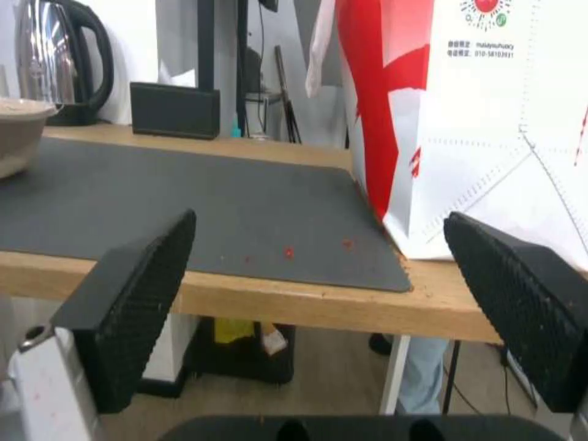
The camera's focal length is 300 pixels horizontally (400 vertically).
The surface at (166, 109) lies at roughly 74.2 centimeters from the camera.
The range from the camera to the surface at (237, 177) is 50.0 centimeters.
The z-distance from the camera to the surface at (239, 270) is 25.0 centimeters.
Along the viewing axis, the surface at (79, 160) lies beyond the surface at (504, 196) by 20.8 centimeters.
